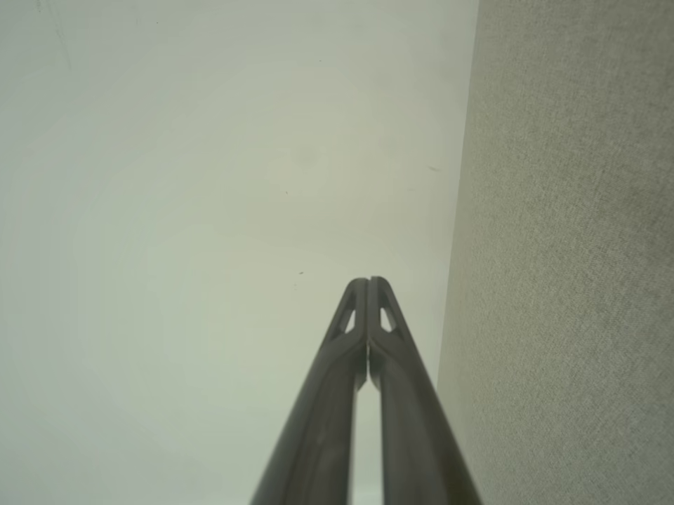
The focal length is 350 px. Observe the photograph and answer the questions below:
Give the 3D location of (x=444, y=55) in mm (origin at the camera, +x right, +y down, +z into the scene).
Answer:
(143, -262, 460)

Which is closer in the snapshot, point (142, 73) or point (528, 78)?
point (528, 78)

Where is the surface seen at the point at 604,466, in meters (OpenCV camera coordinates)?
(0.138, 0.111, 0.151)

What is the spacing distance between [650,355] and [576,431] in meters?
0.08

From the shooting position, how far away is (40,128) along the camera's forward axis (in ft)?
1.65

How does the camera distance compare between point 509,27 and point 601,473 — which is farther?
point 509,27

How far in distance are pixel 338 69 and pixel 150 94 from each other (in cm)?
24.4

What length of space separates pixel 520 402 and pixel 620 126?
19.7 centimetres

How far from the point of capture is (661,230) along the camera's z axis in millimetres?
120

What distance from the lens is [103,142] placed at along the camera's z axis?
50.8 centimetres

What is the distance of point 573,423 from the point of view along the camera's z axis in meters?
0.17

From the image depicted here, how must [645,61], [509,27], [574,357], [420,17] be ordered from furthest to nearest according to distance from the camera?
1. [420,17]
2. [509,27]
3. [574,357]
4. [645,61]

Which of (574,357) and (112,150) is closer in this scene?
(574,357)

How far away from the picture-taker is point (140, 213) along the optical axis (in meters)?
0.54

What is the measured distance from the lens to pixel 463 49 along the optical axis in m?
0.45

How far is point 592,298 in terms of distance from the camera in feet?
0.52

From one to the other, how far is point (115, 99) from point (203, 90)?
113 millimetres

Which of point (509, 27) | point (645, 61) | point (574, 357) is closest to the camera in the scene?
point (645, 61)

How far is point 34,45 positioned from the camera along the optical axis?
46.9 centimetres

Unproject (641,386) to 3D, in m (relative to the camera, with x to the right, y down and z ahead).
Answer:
(0.134, 0.059, 0.130)

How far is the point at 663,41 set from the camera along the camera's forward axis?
116 millimetres

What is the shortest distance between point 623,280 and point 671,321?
0.03m

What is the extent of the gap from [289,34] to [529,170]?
1.241 ft
